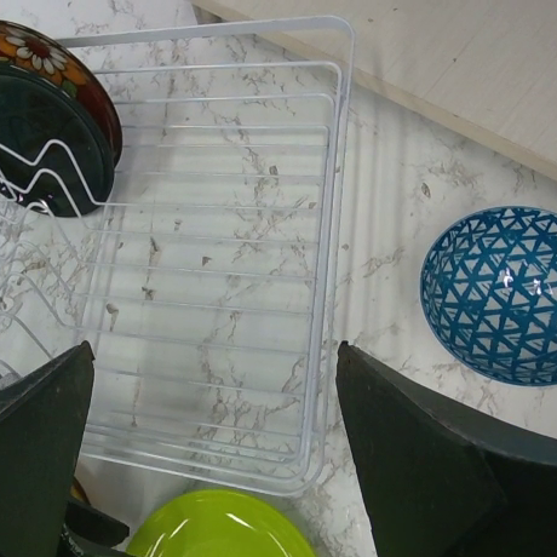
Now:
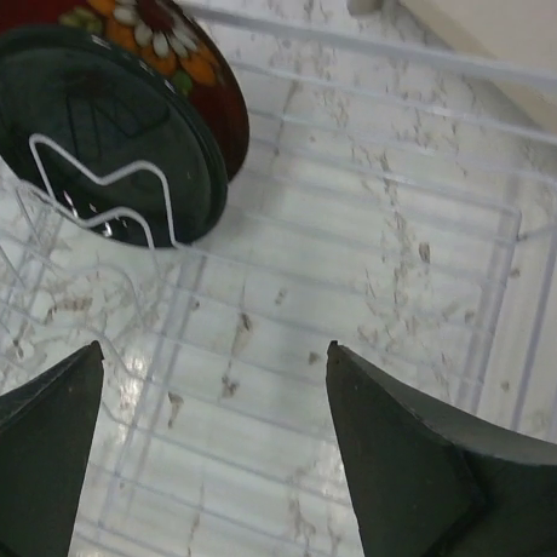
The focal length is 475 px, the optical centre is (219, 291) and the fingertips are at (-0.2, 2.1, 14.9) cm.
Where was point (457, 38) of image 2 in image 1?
[234, 17]
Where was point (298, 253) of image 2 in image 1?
[186, 192]
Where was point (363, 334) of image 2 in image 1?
[239, 235]
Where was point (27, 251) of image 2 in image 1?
[4, 238]
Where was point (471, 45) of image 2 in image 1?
[241, 17]
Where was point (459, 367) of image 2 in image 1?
[310, 242]
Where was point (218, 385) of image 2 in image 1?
[142, 294]
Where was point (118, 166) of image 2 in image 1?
[40, 150]
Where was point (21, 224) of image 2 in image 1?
out of view
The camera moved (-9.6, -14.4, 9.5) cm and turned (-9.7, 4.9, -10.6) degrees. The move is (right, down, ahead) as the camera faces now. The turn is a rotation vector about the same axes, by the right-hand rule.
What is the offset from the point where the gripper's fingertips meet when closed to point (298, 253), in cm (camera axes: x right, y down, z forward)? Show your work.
Same point in image 1: (186, 192)
Lens distortion: small
Corrected for the turn = (186, 192) rotated by (9.7, -4.9, 10.6) degrees = (170, 95)
Disparity in y = 95 - 253 = -158 px
Pixels from centre = 95 - 291 = -196 px
Depth = (focal length * move down - pixels from centre * move ahead) / disparity = (475 * (-14.4) - (-196) * 9.5) / (-158) = (-6840 - (-1862)) / (-158) = -4978 / (-158) = 31.5 cm
Right of the camera = (x - centre x) * depth / focal length = (298 - 219) * 31.5 / 475 = 5.2 cm
Down from the camera = (y - centre y) * depth / focal length = (253 - 291) * 31.5 / 475 = -2.5 cm
Offset = (right, down, depth) - fingertips = (5.2, -2.5, 31.5) - (-0.2, 2.1, 14.9) = (5.4, -4.6, 16.6) cm
Is that point where the fingertips would close? no
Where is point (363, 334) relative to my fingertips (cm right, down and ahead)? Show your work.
Same point in image 1: (239, 235)
Lens distortion: small
Corrected for the turn = (239, 235) rotated by (9.7, -4.9, 10.6) degrees = (216, 153)
Disparity in y = 153 - 334 = -181 px
Pixels from centre = 153 - 291 = -138 px
Depth = (focal length * move down - pixels from centre * move ahead) / disparity = (475 * (-14.4) - (-138) * 9.5) / (-181) = (-6840 - (-1311)) / (-181) = -5529 / (-181) = 30.5 cm
Right of the camera = (x - centre x) * depth / focal length = (363 - 219) * 30.5 / 475 = 9.2 cm
Down from the camera = (y - centre y) * depth / focal length = (334 - 291) * 30.5 / 475 = 2.8 cm
Offset = (right, down, depth) - fingertips = (9.2, 2.8, 30.5) - (-0.2, 2.1, 14.9) = (9.4, 0.7, 15.6) cm
Is that point where the fingertips would close? no
